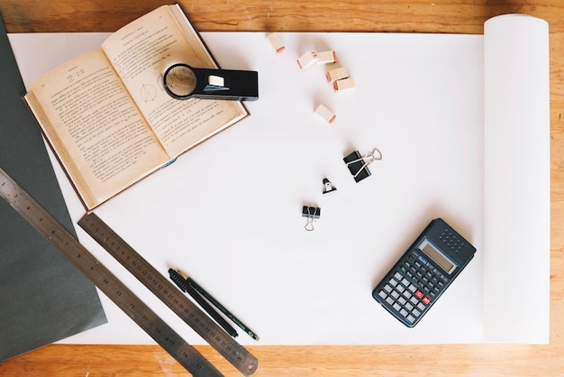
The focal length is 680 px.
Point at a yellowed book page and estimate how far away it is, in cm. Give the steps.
Location: (95, 126)
Edges: (60, 67), (127, 186)
Apparent span = √((127 − 60)² + (186 − 67)²) = 137 px
Physical span ≈ 18.3 cm
Distance from the camera = focal length × physical span / apparent span = 680 × 18.3 / 137 = 90.8 cm
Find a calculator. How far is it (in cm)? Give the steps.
Location: (423, 272)
Edges: (390, 312), (457, 233)
Apparent span = √((457 − 390)² + (312 − 233)²) = 104 px
Physical span ≈ 14.2 cm
Distance from the camera = focal length × physical span / apparent span = 680 × 14.2 / 104 = 92.8 cm
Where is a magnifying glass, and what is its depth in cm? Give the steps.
Location: (211, 83)
Edges: (163, 79), (258, 87)
Apparent span = √((258 − 163)² + (87 − 79)²) = 95 px
Physical span ≈ 12.7 cm
Distance from the camera = focal length × physical span / apparent span = 680 × 12.7 / 95 = 90.9 cm
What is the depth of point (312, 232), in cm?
93.8
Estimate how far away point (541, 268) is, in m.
0.898
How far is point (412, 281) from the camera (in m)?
0.927
